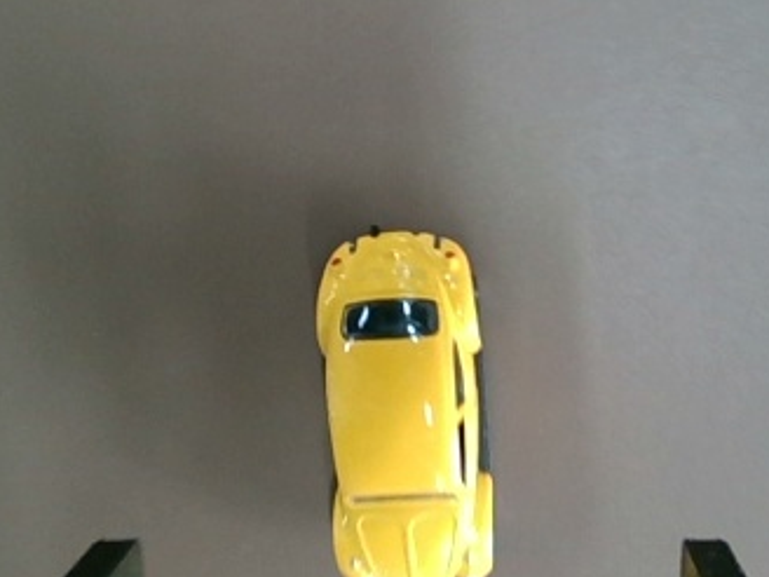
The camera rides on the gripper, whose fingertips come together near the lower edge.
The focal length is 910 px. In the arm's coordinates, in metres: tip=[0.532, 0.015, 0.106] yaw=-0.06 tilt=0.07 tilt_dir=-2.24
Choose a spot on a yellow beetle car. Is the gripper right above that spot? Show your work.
Yellow beetle car: at (399, 315)
Going straight down, the gripper lands at: (444, 407)
Error right in the image ≈ -0.011 m
Error up in the image ≈ 0.024 m
Image right, in the arm's axes = (cos(yaw), sin(yaw)) = (cos(-0.06), sin(-0.06)) = (0.998, -0.060)
Image up, in the arm's axes = (-sin(yaw), cos(yaw)) = (0.060, 0.998)
Move = error right · image right + error up · image up = -0.011 · (0.998, -0.060) + 0.024 · (0.060, 0.998) = (-0.010, 0.025) m
New position = tip + move = (0.532, 0.015) + (-0.010, 0.025) = (0.522, 0.040) m
Distance to move = √((-0.010)² + 0.025²) = 0.027 m
Lined up (within 0.02 m)? 0.027 ≥ 0.02, so no
